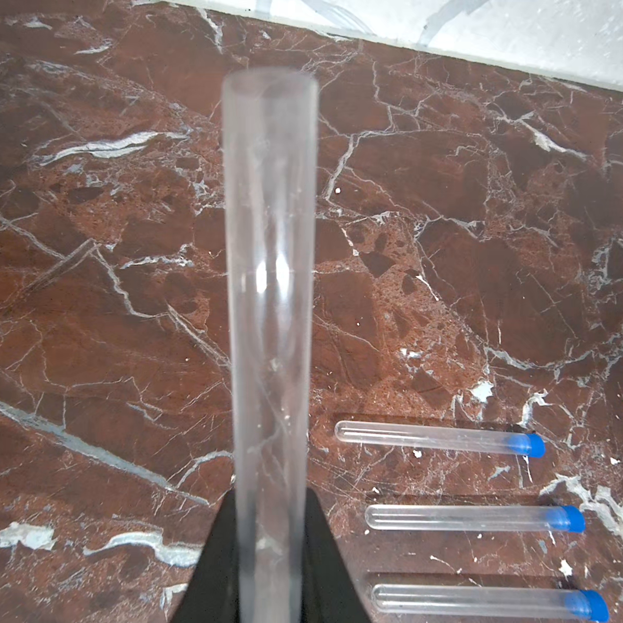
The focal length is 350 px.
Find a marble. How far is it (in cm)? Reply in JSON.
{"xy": [3, 465], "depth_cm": 22.0}
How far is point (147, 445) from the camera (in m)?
0.24
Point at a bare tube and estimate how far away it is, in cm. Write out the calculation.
Pixel: (383, 515)
Endpoints: (365, 517), (584, 519)
Size in the image = sqrt((584 - 365)**2 + (519 - 517)**2) = 219 px
Physical size ~ 16.0 cm
Distance = focal length * physical size / size in the image = 350 * 16.0 / 219 = 25.6 cm
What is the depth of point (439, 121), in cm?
37.8
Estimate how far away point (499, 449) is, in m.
0.27
